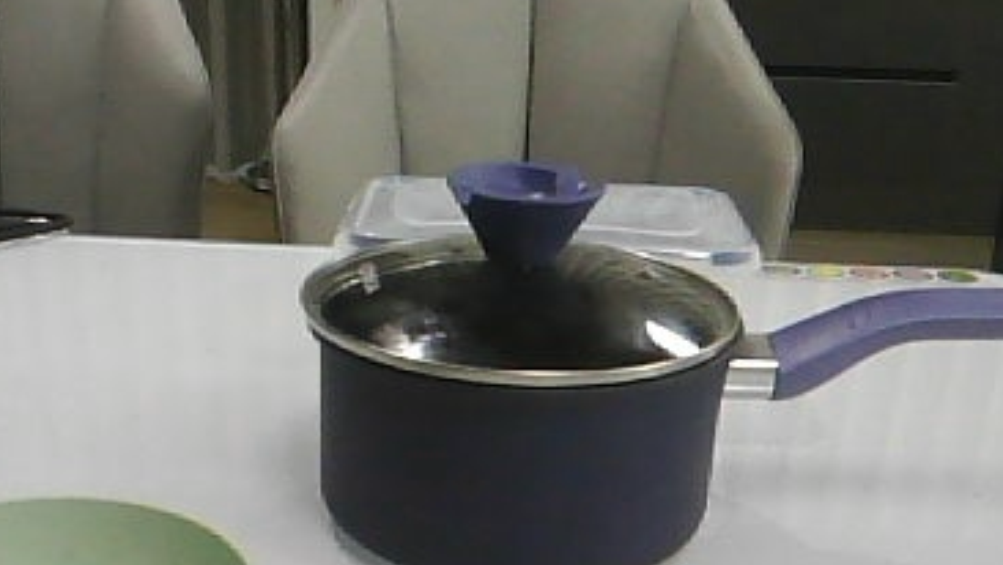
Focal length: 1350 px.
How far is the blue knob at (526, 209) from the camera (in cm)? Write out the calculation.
Actual size ≈ 4.3 cm
Opposite edges: (526, 163), (526, 270)
Size in the image = 270 - 163 = 107 px
Depth = focal length * actual size / size in the image = 1350 * 4.3 / 107 = 54.3 cm
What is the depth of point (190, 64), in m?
1.450
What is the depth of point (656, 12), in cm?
129.6
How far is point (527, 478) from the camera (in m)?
0.475
